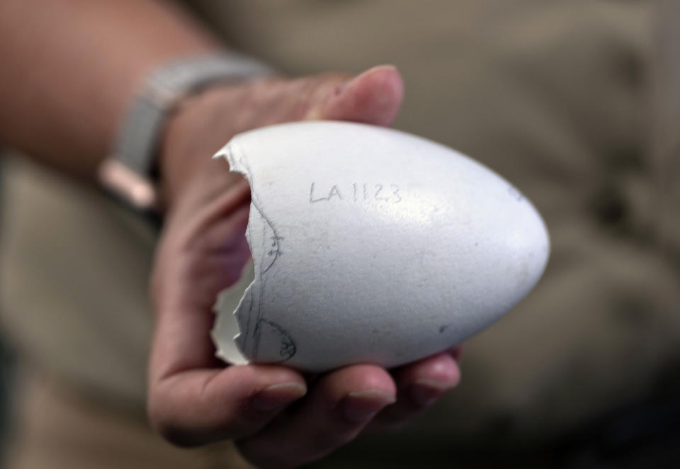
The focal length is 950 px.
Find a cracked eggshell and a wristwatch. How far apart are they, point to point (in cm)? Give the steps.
Cracked eggshell: pixel (371, 249), depth: about 24.6 cm
Wristwatch: pixel (152, 116), depth: about 32.8 cm
Offset across the image: about 8.5 cm
Depth offset = 32.8 - 24.6 = 8.2 cm
Distance = sqrt(offset across the image^2 + depth offset^2) = sqrt(8.5^2 + 8.2^2) = 11.8 cm
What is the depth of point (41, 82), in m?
0.360
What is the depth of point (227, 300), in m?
0.287
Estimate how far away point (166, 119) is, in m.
0.328
